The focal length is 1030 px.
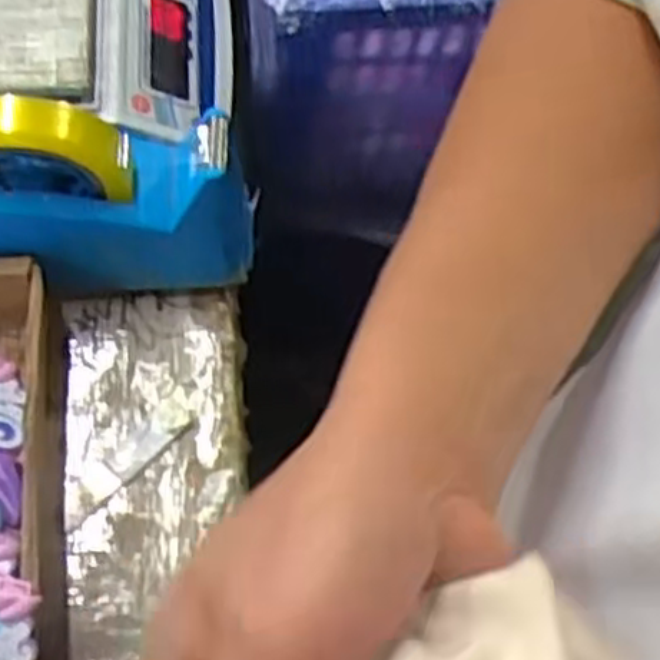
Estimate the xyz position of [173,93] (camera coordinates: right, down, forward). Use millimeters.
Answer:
(-94, -142, 608)

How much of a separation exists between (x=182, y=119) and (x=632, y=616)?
40.9 cm

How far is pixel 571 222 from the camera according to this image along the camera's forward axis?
30.9 centimetres

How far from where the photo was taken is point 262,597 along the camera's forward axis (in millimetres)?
237

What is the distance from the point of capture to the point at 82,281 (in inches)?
22.65

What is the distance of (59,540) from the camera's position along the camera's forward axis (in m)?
0.527

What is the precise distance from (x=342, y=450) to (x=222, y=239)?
320mm

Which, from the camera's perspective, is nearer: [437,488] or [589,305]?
[437,488]

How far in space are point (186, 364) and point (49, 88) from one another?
0.574ft

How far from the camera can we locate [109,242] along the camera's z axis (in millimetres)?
543

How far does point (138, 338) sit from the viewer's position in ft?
1.911

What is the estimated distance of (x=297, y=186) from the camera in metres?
0.766

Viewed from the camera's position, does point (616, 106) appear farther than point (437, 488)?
Yes

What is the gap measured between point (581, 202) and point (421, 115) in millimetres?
414

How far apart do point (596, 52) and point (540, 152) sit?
37 mm

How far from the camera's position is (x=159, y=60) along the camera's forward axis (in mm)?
615

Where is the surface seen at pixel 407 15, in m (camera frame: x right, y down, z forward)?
(0.041, -0.177, 0.589)

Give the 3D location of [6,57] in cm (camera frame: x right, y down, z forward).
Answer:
(-18.5, -15.6, 56.6)

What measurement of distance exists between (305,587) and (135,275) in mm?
364

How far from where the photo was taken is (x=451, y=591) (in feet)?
0.865
